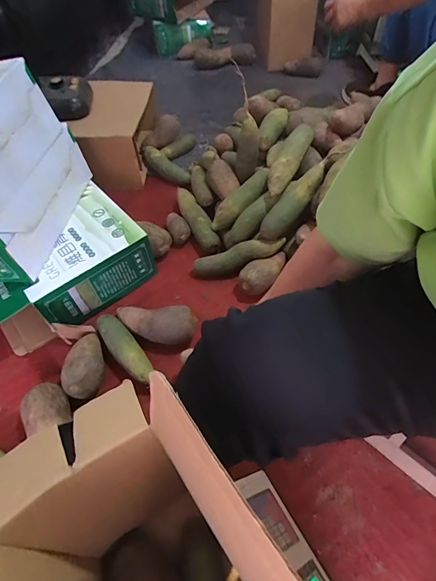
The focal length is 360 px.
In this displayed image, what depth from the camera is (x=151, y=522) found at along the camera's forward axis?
0.467 meters

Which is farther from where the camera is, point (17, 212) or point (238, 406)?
point (17, 212)

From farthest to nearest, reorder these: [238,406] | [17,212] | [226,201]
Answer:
[226,201], [17,212], [238,406]

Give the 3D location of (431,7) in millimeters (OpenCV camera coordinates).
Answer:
(544, -722, 911)

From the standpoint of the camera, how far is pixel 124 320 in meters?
0.765

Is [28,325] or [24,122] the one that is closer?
[24,122]

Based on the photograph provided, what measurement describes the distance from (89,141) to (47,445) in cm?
89.0

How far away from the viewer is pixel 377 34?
1311 millimetres

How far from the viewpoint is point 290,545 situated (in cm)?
50.8

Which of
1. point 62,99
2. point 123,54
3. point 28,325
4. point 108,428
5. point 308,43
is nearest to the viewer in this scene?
point 108,428

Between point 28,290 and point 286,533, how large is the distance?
2.063 feet

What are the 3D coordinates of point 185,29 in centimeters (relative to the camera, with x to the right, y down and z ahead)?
(-15.2, -123.8, 169.1)

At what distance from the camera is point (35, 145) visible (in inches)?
28.73

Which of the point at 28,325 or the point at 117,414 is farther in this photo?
the point at 28,325

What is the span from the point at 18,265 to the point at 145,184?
0.567 metres

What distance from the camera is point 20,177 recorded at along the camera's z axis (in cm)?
69.7

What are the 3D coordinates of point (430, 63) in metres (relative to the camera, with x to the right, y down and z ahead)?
(0.135, -0.145, 0.228)

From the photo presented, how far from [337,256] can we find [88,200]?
2.207ft

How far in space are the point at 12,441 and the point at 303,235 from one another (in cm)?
70.5

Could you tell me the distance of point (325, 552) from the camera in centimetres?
52.3

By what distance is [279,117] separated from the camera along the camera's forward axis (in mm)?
1009

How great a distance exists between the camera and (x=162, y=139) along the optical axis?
3.896ft

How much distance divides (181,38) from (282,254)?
146.9 cm
